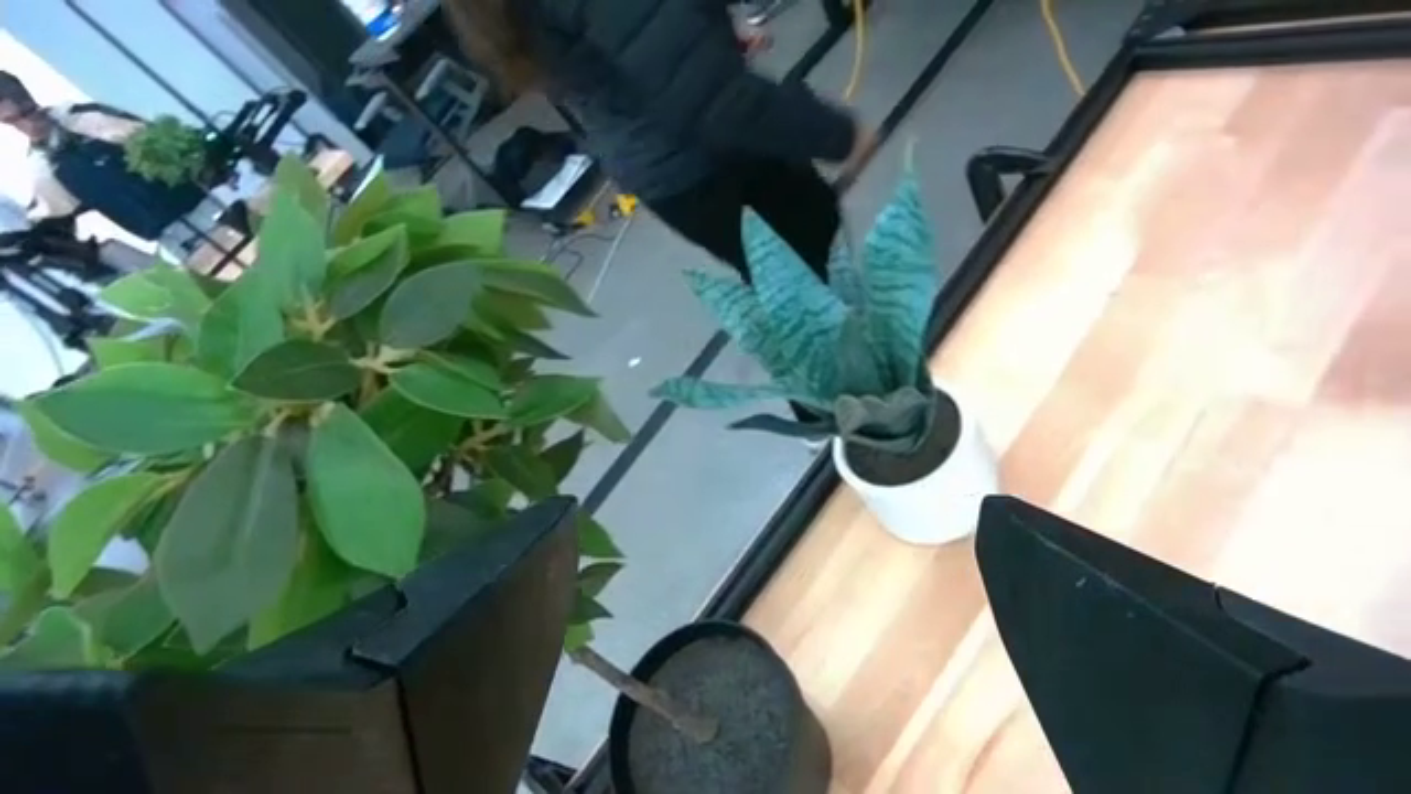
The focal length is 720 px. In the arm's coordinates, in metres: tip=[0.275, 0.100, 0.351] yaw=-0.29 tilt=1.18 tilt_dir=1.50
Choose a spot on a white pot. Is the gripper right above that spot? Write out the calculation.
White pot: pixel (929, 508)
Where the gripper would land: below the image
Offset right in the image: about -0.018 m
Offset up in the image: about 0.205 m
Image right, in the arm's axes = (cos(yaw), sin(yaw)) = (cos(-0.29), sin(-0.29)) = (0.958, -0.286)
Image up, in the arm's axes = (-sin(yaw), cos(yaw)) = (0.286, 0.958)
Move = offset right * image right + offset up * image up = -0.018 * (0.958, -0.286) + 0.205 * (0.286, 0.958) = (0.041, 0.202) m
Target = tip + move = (0.275, 0.100) + (0.041, 0.202) = (0.316, 0.302) m
Length of the move = sqrt(0.041^2 + 0.202^2) = 0.206 m
Lined up (within 0.02 m)? 0.206 >= 0.02, so no
